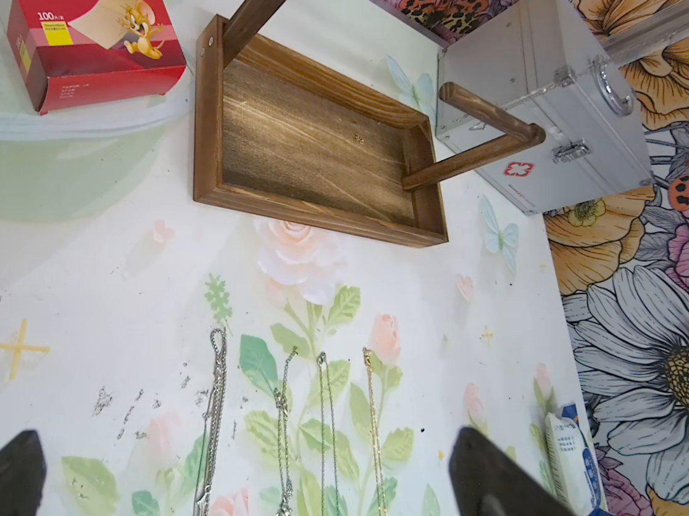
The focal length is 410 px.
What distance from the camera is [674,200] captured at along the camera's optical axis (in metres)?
0.776

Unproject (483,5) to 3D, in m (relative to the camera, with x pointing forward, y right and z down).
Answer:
(0.680, 0.208, -0.371)

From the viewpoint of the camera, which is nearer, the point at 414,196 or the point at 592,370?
the point at 414,196

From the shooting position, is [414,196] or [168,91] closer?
[168,91]

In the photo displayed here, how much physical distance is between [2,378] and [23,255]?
68 millimetres

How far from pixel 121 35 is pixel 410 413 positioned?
415 mm

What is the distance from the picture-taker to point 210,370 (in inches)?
12.00

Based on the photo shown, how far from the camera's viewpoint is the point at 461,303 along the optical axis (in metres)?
0.572

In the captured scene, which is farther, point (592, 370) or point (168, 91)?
point (592, 370)

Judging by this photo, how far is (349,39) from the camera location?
517mm

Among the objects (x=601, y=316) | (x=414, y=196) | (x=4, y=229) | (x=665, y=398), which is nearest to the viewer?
(x=4, y=229)

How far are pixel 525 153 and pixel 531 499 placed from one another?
2.003 ft

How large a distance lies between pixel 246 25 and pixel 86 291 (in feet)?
0.721

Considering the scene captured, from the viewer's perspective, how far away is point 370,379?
42.6 centimetres

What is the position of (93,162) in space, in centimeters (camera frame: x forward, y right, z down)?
(26.5, -18.0, -6.4)

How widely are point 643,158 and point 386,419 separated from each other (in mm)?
498

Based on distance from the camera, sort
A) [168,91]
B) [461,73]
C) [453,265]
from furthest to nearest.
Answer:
[461,73] > [453,265] > [168,91]

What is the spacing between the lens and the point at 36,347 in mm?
224

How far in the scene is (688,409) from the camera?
754 millimetres

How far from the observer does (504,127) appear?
397 millimetres

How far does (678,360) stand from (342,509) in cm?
62.8

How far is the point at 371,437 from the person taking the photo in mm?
413

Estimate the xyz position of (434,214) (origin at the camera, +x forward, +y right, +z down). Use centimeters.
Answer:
(51.7, 9.9, -5.0)
